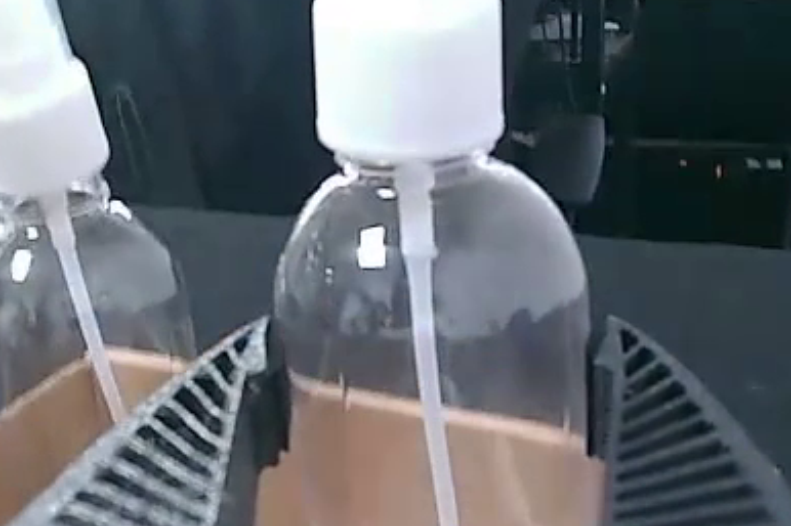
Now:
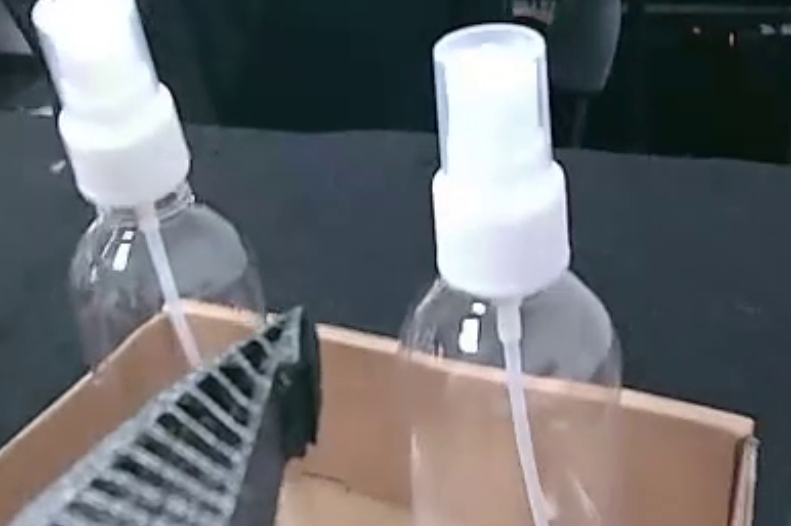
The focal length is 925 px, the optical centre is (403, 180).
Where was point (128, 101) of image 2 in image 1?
[32, 66]
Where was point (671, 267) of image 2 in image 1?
[669, 343]
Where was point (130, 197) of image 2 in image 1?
[33, 183]
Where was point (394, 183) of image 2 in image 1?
hidden
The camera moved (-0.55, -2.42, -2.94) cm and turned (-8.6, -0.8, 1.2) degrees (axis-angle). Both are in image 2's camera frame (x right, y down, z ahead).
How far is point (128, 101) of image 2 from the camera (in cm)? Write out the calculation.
In image 1: (32, 66)
Lens distortion: small
With the camera's turn undone = (32, 66) rotated by (8.6, 0.8, -1.2) degrees = (32, -70)
Disparity in y = -70 − 101 = -171 px
Pixels from centre = -70 − 180 = -250 px
Depth = (focal length × move down − pixels from centre × move ahead) / disparity = (925 × (-2.42) − (-250) × (-2.94)) / (-171) = (-2238.5 − 735) / (-171) = -2973.5 / (-171) = 17.4 cm
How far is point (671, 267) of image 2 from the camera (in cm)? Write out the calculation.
In image 1: (669, 343)
Lens distortion: small
With the camera's turn undone = (669, 343) rotated by (8.6, 0.8, -1.2) degrees = (681, 197)
Disparity in y = 197 − 267 = -70 px
Pixels from centre = 197 − 180 = 17 px
Depth = (focal length × move down − pixels from centre × move ahead) / disparity = (925 × (-2.42) − 17 × (-2.94)) / (-70) = (-2238.5 − (-49.98)) / (-70) = -2188.52 / (-70) = 31.3 cm
